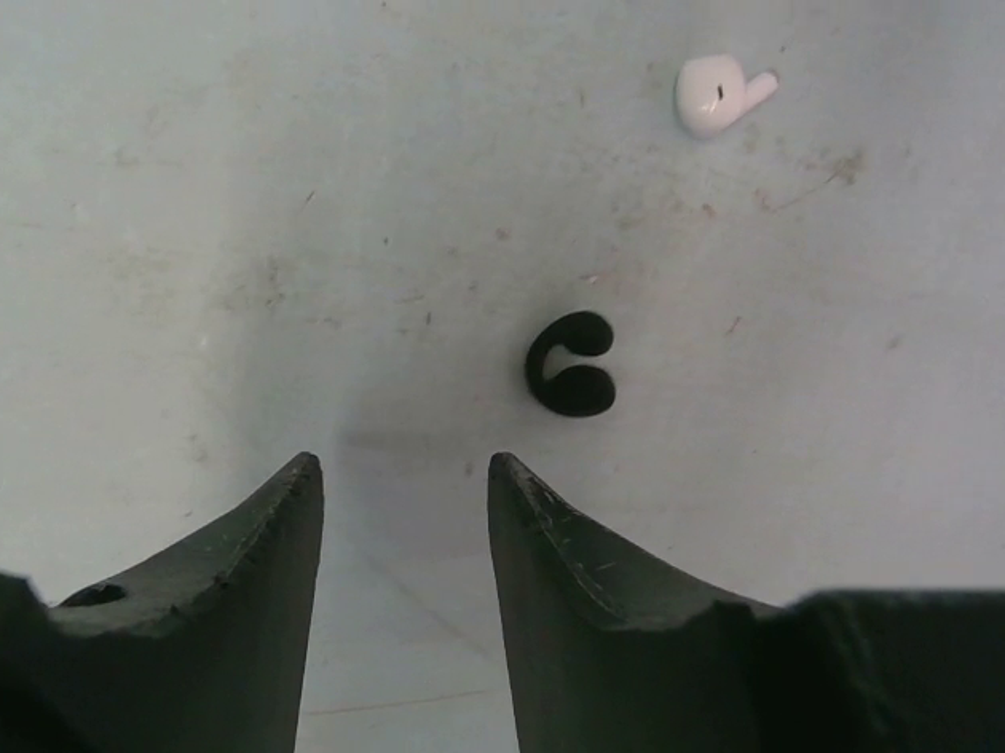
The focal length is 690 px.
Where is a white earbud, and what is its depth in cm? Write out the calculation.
Position in the image: (715, 94)
Edges: (699, 57), (740, 116)
Size in pixels = sqrt((740 - 699)**2 + (116 - 57)**2) = 72 px
Physical size ~ 1.7 cm
Distance from the camera = focal length * physical size / size in pixels = 690 * 1.7 / 72 = 16.3 cm
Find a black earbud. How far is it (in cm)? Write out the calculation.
Position in the image: (575, 394)
Edges: (568, 315), (571, 417)
Size in pixels = sqrt((571 - 568)**2 + (417 - 315)**2) = 102 px
Physical size ~ 2.6 cm
Distance from the camera = focal length * physical size / size in pixels = 690 * 2.6 / 102 = 17.6 cm
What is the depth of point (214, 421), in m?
0.149
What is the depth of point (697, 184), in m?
0.177
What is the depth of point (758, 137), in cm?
18.0
